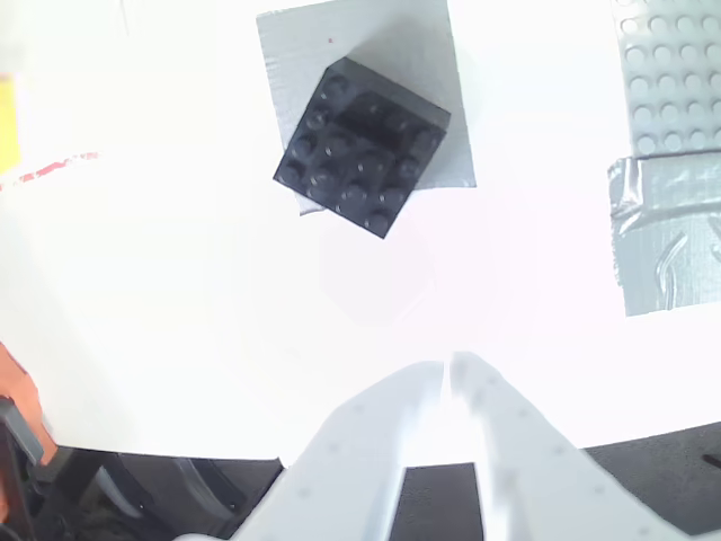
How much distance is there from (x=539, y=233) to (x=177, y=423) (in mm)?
159

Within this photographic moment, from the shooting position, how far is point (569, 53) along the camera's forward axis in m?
0.146

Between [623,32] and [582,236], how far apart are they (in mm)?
59

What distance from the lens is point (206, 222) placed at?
0.602 ft

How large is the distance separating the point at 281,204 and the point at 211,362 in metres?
0.069

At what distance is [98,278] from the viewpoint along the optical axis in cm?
20.1

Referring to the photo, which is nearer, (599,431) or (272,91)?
(272,91)

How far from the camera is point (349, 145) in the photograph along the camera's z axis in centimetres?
14.0

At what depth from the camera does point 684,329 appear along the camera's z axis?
6.85 inches

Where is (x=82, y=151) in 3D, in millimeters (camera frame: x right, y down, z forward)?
(-105, -32, 180)

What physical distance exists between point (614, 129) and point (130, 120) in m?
0.143

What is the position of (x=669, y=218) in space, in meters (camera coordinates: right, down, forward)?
(0.078, -0.008, 0.160)

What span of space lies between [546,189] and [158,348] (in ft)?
0.480

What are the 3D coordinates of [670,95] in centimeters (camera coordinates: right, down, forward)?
(7.4, -4.1, 14.5)

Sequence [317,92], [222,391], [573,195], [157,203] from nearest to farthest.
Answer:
[317,92] < [573,195] < [157,203] < [222,391]

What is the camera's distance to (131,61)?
0.538 ft

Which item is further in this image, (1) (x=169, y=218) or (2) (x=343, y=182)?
(1) (x=169, y=218)

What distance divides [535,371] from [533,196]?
0.059 m

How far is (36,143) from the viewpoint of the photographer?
0.181 metres

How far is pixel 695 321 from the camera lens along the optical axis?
0.172 m

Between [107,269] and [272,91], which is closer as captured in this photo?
[272,91]

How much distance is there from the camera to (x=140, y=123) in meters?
0.173

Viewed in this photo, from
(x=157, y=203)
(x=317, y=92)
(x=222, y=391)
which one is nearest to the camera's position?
(x=317, y=92)
